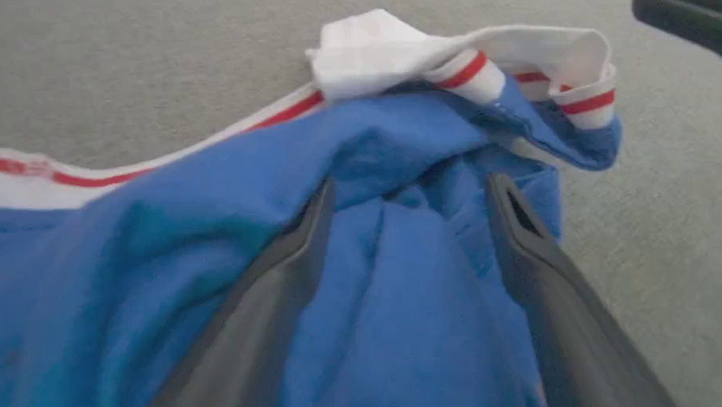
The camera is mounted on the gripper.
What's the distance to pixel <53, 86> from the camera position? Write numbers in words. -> Six inches.
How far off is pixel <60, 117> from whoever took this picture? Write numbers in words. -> Six inches.
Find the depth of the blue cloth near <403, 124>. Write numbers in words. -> Five inches.
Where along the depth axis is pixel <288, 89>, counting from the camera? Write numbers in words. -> Seven inches.
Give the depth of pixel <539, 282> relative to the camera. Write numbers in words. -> Three inches.
